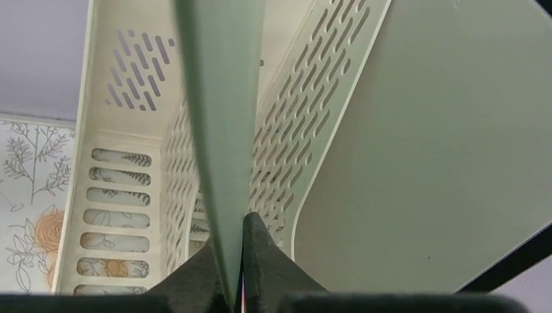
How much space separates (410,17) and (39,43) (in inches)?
13.32

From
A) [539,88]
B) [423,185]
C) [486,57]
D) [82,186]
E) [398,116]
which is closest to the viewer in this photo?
[539,88]

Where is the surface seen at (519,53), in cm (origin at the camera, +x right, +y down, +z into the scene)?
(9.0, -3.8, 16.6)

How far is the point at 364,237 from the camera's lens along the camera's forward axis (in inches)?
10.37

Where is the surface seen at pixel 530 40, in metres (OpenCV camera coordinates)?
(0.092, -0.042, 0.161)

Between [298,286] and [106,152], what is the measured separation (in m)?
0.37

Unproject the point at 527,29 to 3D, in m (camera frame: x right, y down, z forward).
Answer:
(0.092, -0.046, 0.163)

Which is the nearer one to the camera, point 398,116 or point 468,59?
point 468,59

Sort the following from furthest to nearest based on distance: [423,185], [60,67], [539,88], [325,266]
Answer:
[60,67] → [325,266] → [423,185] → [539,88]

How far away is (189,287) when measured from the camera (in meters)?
0.08

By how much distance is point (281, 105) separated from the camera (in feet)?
1.22

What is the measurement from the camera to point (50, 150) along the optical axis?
390 millimetres

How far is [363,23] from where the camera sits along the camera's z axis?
0.28 metres

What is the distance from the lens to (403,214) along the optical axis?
227mm

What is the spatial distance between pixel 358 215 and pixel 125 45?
0.22 meters

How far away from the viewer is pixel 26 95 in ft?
1.40

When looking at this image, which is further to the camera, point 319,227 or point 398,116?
point 319,227

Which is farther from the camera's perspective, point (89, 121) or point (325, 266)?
point (89, 121)

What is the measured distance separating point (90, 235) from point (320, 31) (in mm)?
252

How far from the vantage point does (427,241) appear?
0.685ft

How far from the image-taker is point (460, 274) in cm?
18.8

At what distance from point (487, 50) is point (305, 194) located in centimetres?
16.3

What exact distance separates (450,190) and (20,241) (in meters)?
0.32
